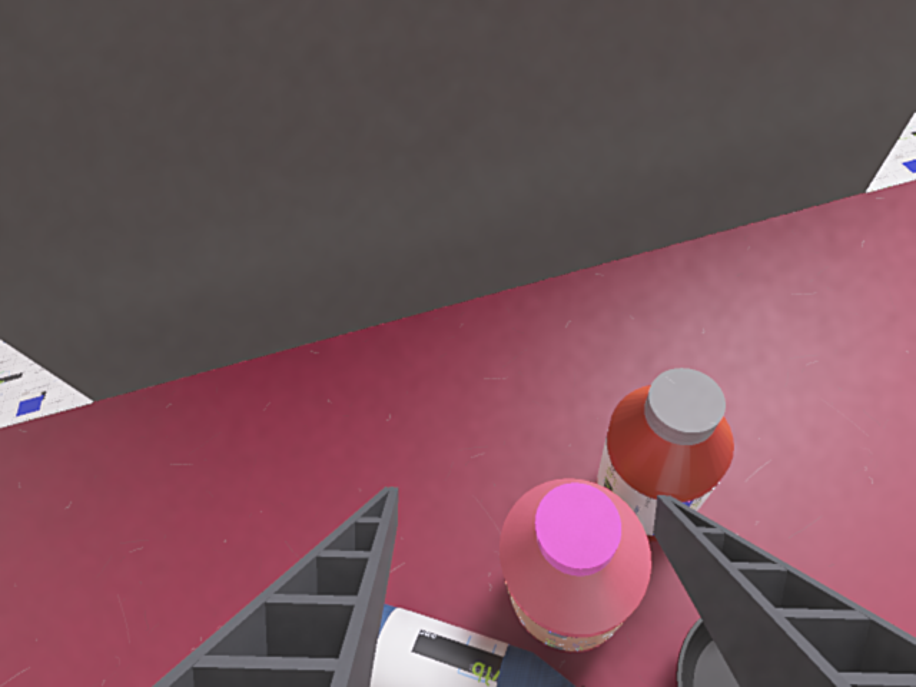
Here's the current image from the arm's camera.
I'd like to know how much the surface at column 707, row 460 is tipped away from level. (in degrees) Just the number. 58
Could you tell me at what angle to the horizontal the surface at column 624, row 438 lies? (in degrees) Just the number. 58
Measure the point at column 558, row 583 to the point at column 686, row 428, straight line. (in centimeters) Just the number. 7.9
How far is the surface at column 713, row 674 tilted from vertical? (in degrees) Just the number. 90
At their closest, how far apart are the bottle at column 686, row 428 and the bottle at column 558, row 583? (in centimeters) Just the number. 1.4
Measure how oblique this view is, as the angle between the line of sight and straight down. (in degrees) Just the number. 34
